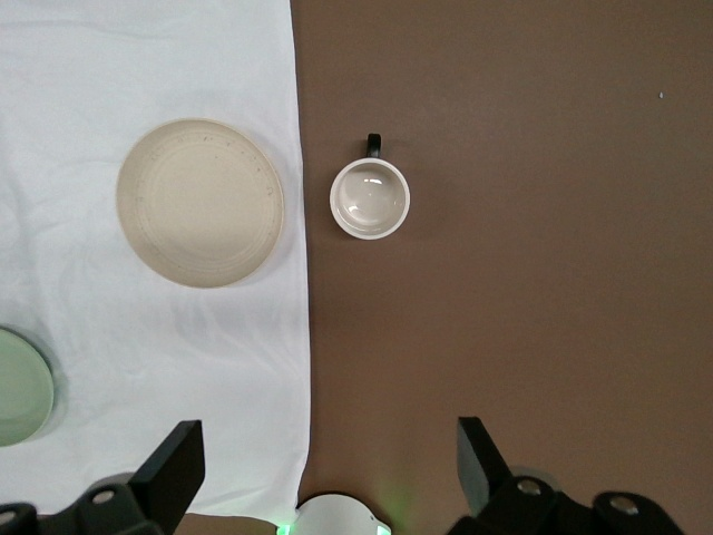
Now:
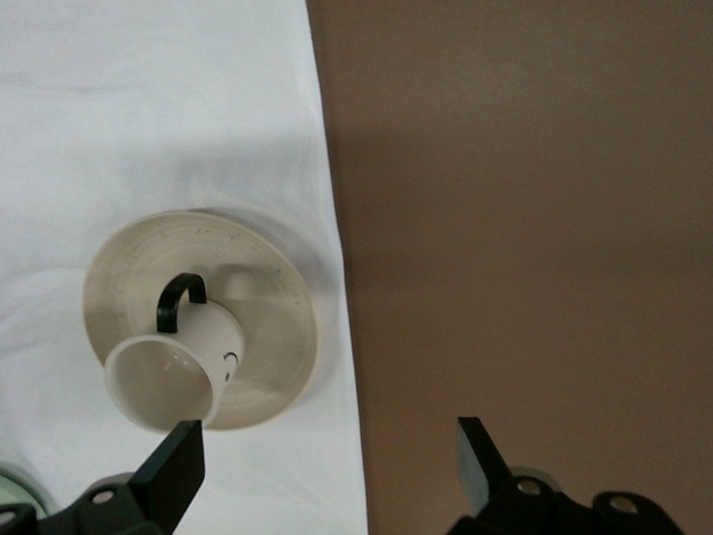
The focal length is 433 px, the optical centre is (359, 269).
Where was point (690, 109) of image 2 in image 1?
[519, 77]
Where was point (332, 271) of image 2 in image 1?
[295, 172]
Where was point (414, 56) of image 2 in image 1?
[355, 32]
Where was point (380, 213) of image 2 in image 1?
[330, 132]
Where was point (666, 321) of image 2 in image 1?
[516, 218]
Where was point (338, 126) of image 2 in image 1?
[305, 73]
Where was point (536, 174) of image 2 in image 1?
[430, 112]
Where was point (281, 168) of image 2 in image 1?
[266, 98]
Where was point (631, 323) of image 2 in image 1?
[494, 219]
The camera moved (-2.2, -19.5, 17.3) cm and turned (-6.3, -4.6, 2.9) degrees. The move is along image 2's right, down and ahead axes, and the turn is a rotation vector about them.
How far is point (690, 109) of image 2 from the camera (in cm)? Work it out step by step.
Match in image 1: (519, 77)
Lens distortion: small
Corrected for the turn = (519, 77) rotated by (6.3, 4.6, -2.9) degrees = (559, -1)
Shift in x = 559 - 690 = -131 px
Pixels from centre = 559 - 359 = 200 px
Depth = (focal length * move right - pixels from centre * move ahead) / shift = (433 * (-2.2) - 200 * 17.3) / (-131) = (-952.6 - 3460) / (-131) = -4412.6 / (-131) = 33.7 cm
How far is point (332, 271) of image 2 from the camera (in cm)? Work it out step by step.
Match in image 1: (295, 172)
Lens distortion: small
Corrected for the turn = (295, 172) rotated by (6.3, 4.6, -2.9) degrees = (323, 124)
Shift in y = 124 - 271 = -147 px
Pixels from centre = 124 - 269 = -145 px
Depth = (focal length * move down - pixels from centre * move ahead) / shift = (433 * (-19.5) - (-145) * 17.3) / (-147) = (-8443.5 - (-2508.5)) / (-147) = -5935 / (-147) = 40.4 cm
